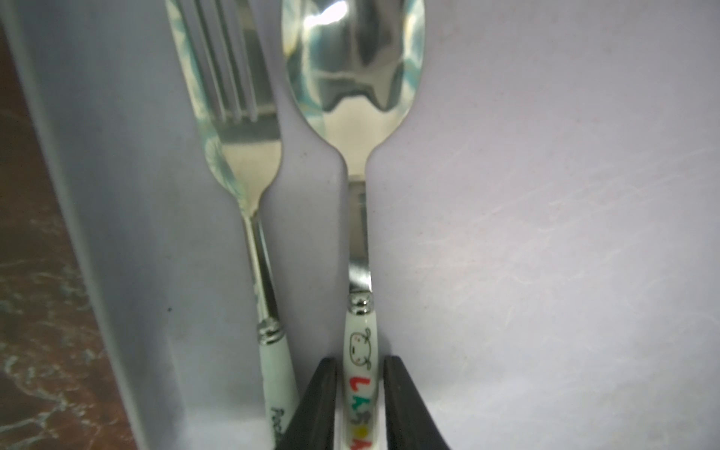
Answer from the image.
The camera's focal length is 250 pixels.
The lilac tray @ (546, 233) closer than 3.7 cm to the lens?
No.

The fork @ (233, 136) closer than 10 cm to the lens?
Yes.

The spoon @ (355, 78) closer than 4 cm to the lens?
No.

